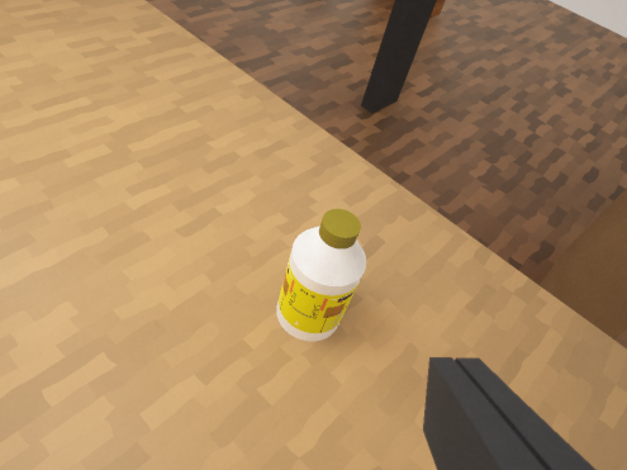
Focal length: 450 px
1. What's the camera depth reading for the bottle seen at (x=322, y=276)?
35.1 cm
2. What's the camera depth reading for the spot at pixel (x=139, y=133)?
56.1 cm
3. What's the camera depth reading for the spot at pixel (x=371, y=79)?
224.4 cm
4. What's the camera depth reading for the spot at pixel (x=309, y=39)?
273.1 cm
